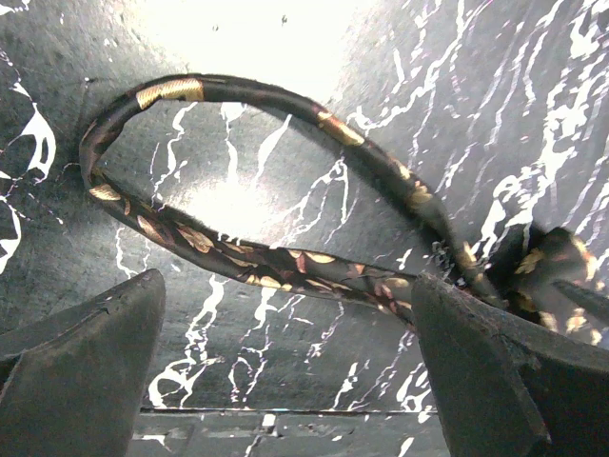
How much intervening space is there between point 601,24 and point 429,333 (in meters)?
0.296

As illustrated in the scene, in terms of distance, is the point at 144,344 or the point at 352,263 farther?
the point at 352,263

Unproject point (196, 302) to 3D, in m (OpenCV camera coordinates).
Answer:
(-0.061, 0.042, 0.230)

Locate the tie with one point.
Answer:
[278, 266]

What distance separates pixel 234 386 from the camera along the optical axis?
265 mm

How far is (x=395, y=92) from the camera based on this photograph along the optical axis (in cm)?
23.9

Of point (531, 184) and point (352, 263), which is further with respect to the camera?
point (531, 184)

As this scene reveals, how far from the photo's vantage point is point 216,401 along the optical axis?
0.263m

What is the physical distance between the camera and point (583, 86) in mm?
310

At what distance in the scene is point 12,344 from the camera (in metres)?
0.078

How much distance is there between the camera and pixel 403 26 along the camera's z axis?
22.7cm

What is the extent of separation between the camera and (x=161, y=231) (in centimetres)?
20.1

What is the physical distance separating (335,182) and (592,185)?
0.259m

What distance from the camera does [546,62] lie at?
11.17 inches

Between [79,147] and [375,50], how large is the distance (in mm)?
157

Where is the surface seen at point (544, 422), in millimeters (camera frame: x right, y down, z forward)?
(42, 34, 72)

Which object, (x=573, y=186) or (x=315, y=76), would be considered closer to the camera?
(x=315, y=76)

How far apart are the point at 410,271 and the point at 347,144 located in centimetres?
11.3
